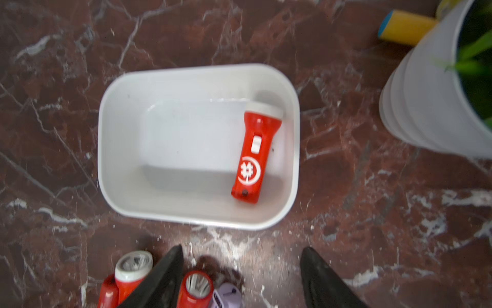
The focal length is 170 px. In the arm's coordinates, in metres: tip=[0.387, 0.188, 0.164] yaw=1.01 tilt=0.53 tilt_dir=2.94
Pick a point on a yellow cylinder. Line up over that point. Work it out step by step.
Yellow cylinder: pixel (403, 28)
Where the gripper would land: (261, 200)
Error right in the picture ≈ 0.158 m
Error up in the picture ≈ 0.186 m
Picture right, in the arm's axes = (cos(yaw), sin(yaw)) = (cos(1.01), sin(1.01)) = (0.532, 0.847)
Picture up, in the arm's axes = (-sin(yaw), cos(yaw)) = (-0.847, 0.532)
Move = error right × picture right + error up × picture up = 0.158 × (0.532, 0.847) + 0.186 × (-0.847, 0.532) = (-0.073, 0.233) m
New position = tip + move = (0.387, 0.188) + (-0.073, 0.233) = (0.314, 0.421) m
Length of the move = √((-0.073)² + 0.233²) = 0.244 m
Lined up already (within 0.02 m)? 0.244 ≥ 0.02, so no
